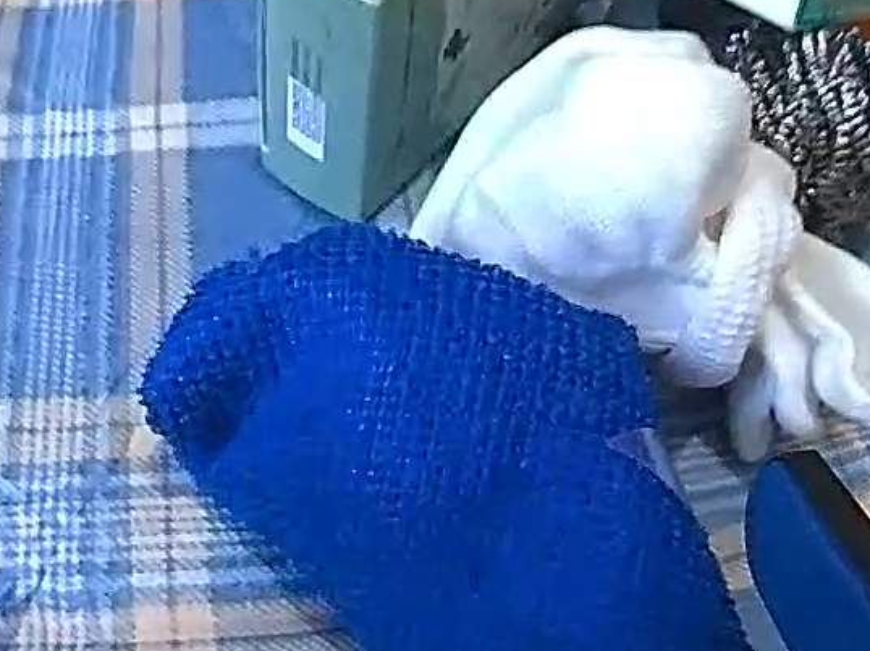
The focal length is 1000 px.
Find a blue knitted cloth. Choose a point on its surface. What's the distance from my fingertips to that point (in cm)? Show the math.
Where the fingertips would meet: at (365, 436), depth ~ 13.1 cm
Blue knitted cloth: at (421, 425), depth ~ 12.0 cm
Forward = object depth - fingertip depth = 12.0 - 13.1 = -1.1 cm
Right of the fingertips ~ 0.7 cm
Down from the fingertips ~ -0.4 cm
Total distance = sqrt(forward**2 + right**2 + down**2) = sqrt((-1.1)**2 + 0.7**2 + (-0.4)**2) = 1.4 cm
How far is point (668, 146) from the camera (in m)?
0.129
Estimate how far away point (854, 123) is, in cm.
16.5
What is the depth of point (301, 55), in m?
0.165
